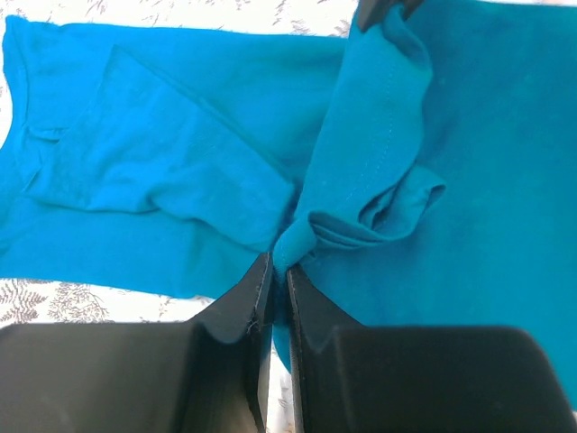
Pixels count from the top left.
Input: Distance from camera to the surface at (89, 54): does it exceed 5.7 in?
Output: Yes.
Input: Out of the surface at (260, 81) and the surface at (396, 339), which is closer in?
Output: The surface at (396, 339).
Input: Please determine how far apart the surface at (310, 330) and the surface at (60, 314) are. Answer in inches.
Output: 9.7 in.
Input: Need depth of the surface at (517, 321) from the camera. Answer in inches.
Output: 6.5 in.
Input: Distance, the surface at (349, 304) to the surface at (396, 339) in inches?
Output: 5.6 in.
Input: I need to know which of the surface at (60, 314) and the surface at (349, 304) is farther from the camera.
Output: The surface at (60, 314).
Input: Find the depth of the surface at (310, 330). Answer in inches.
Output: 2.8 in.
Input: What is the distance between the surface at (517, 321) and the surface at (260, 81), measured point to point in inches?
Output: 7.6 in.
